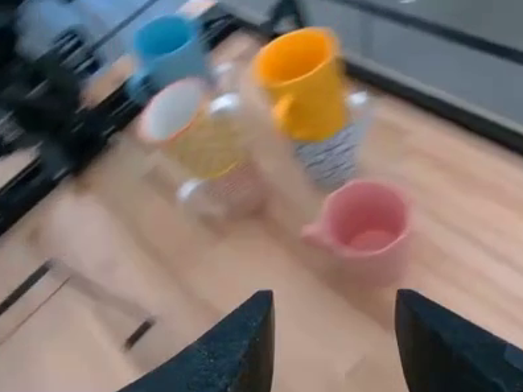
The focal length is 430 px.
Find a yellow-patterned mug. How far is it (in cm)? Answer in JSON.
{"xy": [297, 53], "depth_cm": 47.2}
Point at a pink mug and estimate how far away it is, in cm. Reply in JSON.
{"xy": [359, 228], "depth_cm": 51.5}
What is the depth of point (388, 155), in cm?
58.4
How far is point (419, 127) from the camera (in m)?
0.593
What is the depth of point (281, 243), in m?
0.559
